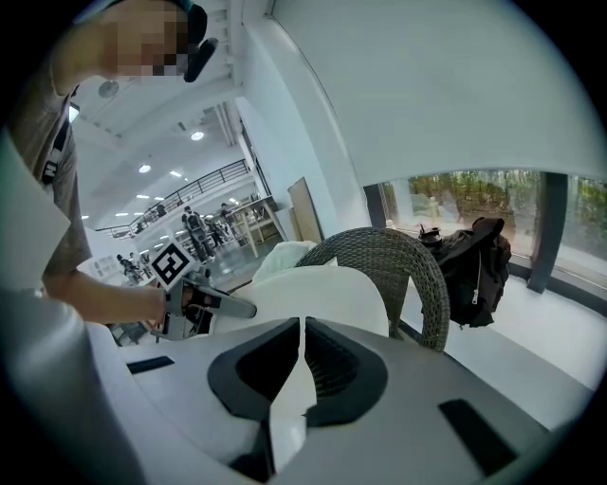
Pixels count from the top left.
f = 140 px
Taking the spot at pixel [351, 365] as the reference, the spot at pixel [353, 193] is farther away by 28 in.
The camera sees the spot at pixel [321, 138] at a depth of 26 in.
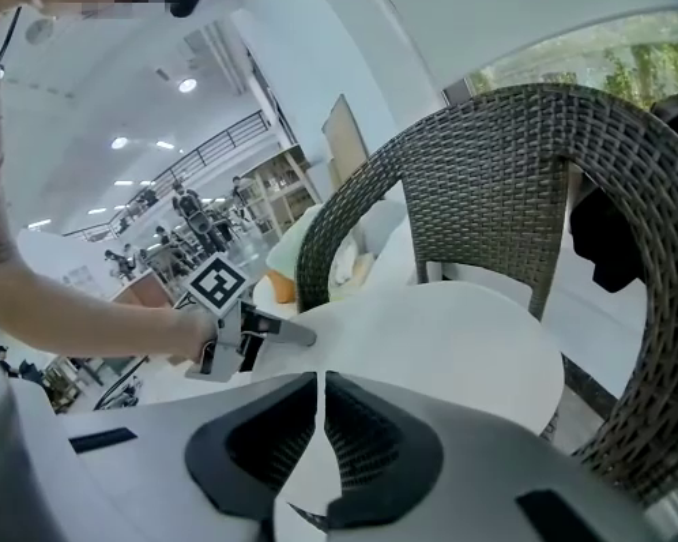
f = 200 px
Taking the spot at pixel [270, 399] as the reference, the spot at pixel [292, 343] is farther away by 8 in.
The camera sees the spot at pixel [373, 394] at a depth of 3 in.
